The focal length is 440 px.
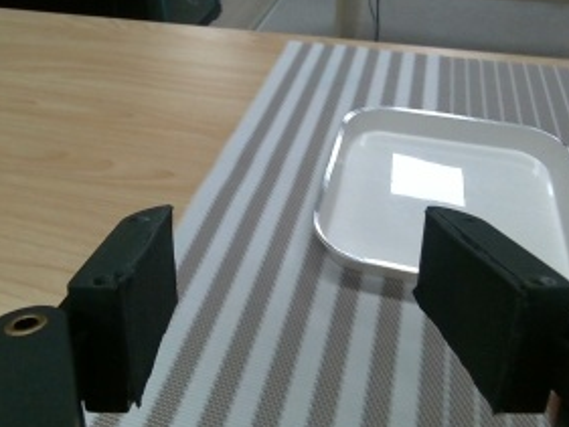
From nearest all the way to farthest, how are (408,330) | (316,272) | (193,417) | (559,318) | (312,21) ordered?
(559,318), (193,417), (408,330), (316,272), (312,21)

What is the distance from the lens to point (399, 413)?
0.643 feet

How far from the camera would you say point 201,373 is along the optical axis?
0.208 m

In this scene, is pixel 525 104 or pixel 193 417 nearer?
pixel 193 417

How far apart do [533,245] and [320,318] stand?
0.134 meters

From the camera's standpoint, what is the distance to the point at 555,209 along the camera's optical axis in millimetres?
282

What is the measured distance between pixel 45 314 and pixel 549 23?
2426 millimetres

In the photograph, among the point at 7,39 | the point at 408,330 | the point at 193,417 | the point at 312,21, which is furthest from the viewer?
the point at 312,21

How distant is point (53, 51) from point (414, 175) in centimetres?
39.4

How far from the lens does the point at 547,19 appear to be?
2.022 meters

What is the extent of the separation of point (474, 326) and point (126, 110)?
352mm

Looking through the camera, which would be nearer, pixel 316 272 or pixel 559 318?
pixel 559 318

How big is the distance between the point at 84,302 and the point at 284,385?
0.506 ft

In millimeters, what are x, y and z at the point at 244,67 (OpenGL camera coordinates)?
(-39, 140, -421)

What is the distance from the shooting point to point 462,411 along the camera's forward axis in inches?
7.75

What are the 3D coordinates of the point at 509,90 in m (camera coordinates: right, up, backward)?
(0.193, 0.106, -0.386)

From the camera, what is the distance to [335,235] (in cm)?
26.6

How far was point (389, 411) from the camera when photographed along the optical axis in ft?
0.646

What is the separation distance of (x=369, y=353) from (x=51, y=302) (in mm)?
171

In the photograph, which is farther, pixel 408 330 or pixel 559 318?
pixel 408 330

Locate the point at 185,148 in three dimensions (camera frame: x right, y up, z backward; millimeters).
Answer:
(-76, 49, -331)

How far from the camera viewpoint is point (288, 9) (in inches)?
85.92

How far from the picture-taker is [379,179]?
0.303 meters
